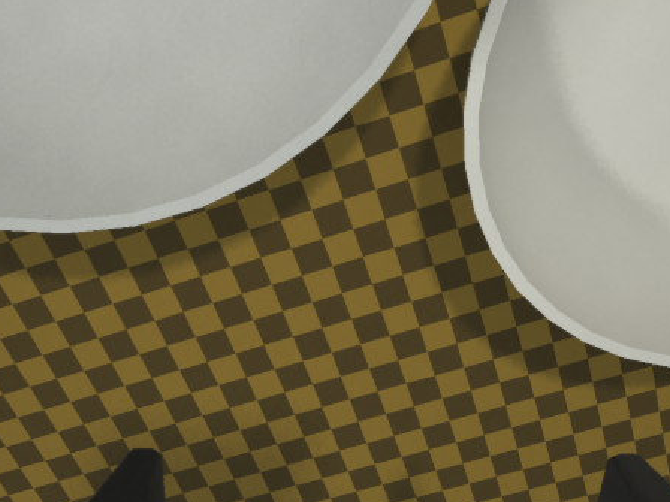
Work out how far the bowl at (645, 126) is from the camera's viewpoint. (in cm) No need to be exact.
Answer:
18 centimeters.
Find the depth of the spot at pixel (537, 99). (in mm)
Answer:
172 millimeters.
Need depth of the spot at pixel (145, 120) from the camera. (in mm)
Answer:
160 millimeters.
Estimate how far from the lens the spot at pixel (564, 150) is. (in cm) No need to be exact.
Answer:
18 centimeters.
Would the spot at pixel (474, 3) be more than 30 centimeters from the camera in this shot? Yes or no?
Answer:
No.
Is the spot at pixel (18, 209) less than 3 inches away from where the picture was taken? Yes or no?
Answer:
No.
